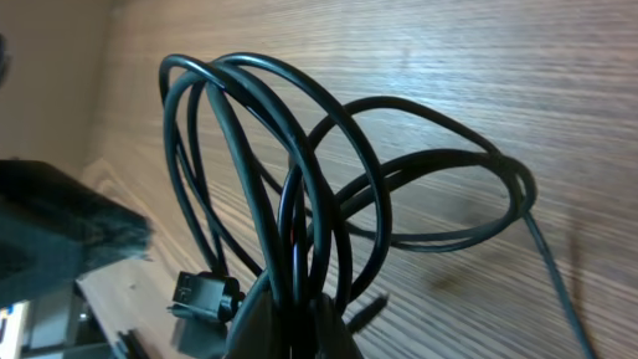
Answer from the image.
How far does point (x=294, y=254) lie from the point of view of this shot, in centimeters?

9.3 centimeters.

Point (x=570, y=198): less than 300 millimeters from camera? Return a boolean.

True

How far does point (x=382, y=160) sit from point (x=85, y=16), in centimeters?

74.0 centimeters.

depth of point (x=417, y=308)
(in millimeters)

231 millimeters.

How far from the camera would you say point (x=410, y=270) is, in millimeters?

236 millimeters.

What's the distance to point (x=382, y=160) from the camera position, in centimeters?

25.8 centimeters.

